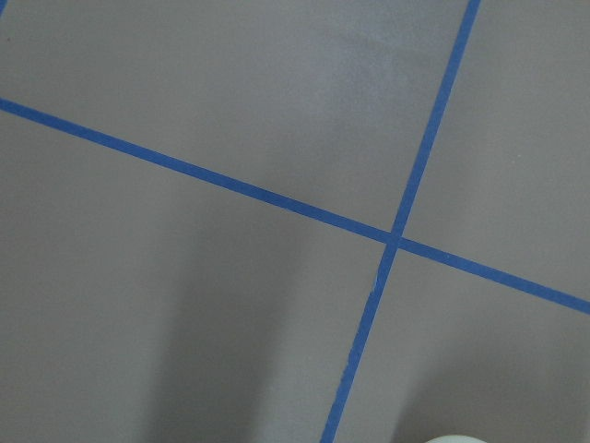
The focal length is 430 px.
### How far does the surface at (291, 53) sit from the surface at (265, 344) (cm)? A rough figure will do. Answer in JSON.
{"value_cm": 25}

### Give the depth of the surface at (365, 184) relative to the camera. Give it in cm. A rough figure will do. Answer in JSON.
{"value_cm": 36}

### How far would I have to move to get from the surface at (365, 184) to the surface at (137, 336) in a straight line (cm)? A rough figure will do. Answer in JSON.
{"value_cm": 23}

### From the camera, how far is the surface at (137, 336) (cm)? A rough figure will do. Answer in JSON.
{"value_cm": 36}

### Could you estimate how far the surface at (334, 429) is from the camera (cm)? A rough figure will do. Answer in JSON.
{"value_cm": 35}

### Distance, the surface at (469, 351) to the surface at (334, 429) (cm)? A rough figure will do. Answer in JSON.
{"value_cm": 13}

